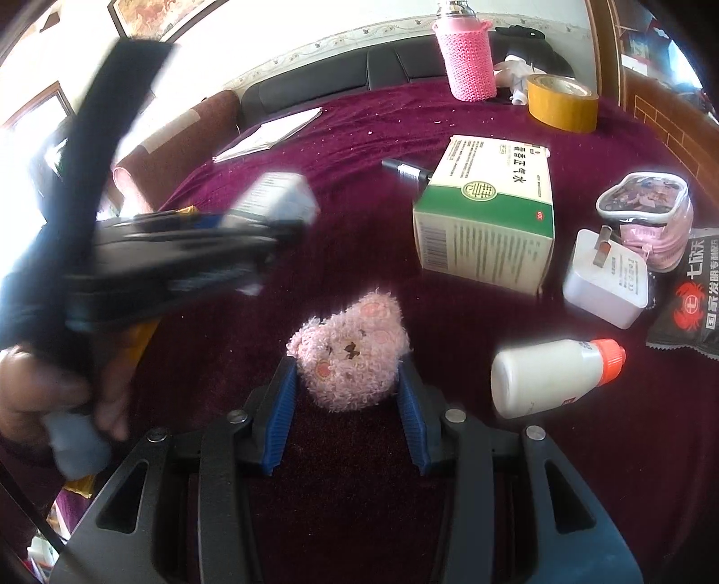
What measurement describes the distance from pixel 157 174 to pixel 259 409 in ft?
4.82

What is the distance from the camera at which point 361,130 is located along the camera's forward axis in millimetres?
329

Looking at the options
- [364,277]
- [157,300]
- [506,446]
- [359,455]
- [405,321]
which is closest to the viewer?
[506,446]

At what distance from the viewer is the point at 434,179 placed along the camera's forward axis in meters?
0.14

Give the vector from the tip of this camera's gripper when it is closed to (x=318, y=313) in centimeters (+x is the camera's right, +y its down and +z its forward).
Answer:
(-1.7, -2.6, 3.5)

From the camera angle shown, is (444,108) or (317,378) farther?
(444,108)

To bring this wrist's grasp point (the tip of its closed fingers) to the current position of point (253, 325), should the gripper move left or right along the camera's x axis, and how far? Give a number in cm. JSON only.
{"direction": "left", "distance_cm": 6.2}

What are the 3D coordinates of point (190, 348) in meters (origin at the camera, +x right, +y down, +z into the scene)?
(-0.117, 0.040, 0.183)

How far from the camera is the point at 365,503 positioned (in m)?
0.09

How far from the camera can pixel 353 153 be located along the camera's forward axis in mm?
285

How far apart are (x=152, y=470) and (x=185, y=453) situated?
1.4cm

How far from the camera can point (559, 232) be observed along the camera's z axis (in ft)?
0.45

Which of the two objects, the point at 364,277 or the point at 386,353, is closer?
the point at 386,353

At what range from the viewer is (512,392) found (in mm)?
83

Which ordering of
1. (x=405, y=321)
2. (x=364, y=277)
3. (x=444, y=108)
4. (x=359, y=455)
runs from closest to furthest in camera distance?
(x=359, y=455)
(x=405, y=321)
(x=364, y=277)
(x=444, y=108)

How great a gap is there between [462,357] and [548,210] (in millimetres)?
83

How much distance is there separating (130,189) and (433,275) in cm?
148.9

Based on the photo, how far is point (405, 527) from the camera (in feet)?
0.27

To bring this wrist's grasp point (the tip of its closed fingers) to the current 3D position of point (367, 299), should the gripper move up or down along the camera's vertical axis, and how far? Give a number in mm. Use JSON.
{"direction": "up", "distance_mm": 35}

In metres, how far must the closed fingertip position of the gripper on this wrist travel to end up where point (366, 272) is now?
0.07

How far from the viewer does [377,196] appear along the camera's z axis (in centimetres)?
21.7

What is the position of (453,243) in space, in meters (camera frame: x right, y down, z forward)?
(0.054, -0.026, 0.130)

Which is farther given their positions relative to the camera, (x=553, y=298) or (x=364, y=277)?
(x=364, y=277)

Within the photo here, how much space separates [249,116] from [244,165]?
129.5cm

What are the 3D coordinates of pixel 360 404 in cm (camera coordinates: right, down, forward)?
(0.6, 4.6, 11.0)

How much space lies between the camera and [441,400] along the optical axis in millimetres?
87

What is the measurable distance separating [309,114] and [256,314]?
0.48 metres
